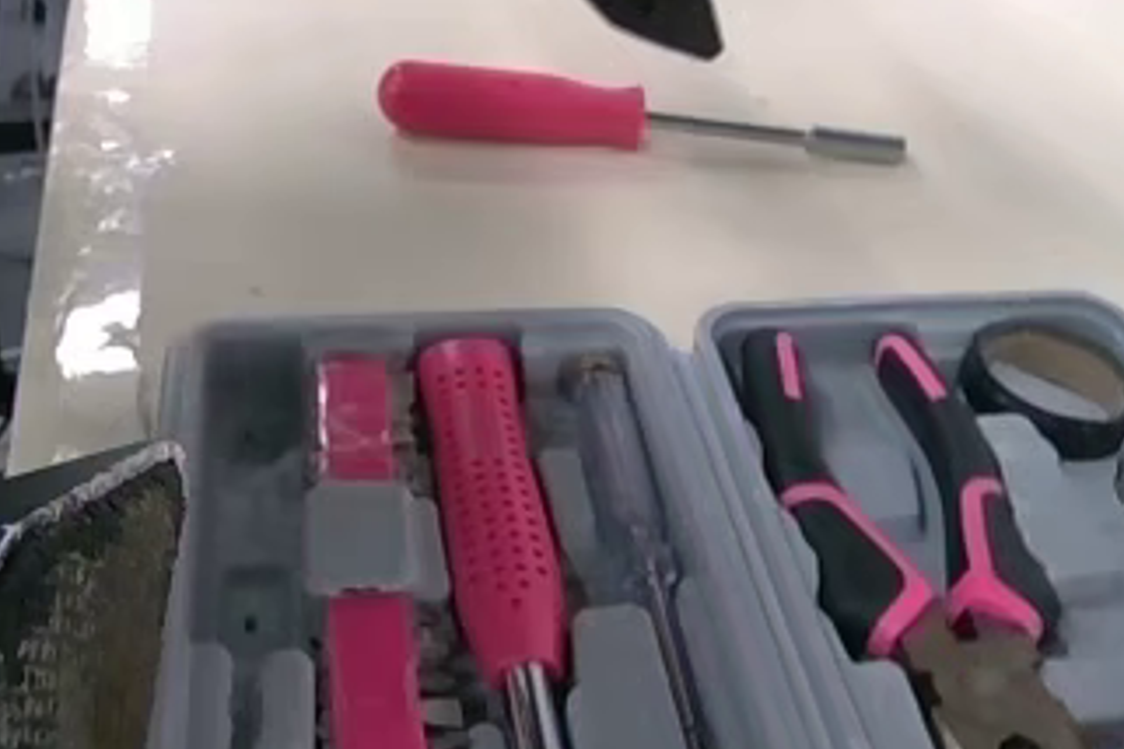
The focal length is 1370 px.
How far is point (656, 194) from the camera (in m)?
0.42
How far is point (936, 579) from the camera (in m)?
0.29
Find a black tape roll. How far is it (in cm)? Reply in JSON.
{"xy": [1066, 358], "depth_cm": 34.1}
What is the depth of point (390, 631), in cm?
26.4
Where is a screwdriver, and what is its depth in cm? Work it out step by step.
Location: (435, 103)
Endpoints: (379, 94), (905, 147)
Apparent size = √((905 - 379)² + (147 - 94)²) = 529 px
Actual size ≈ 17.0 cm
Distance from the camera = focal length · actual size / apparent size = 1370 · 17.0 / 529 = 44.0 cm
